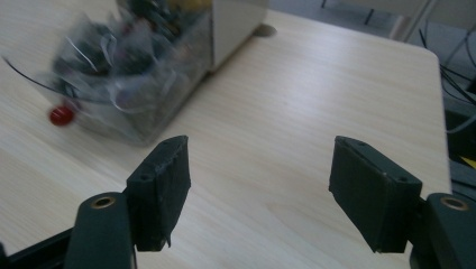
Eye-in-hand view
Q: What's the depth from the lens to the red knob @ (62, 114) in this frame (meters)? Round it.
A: approx. 0.19 meters
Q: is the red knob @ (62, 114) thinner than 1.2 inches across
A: yes
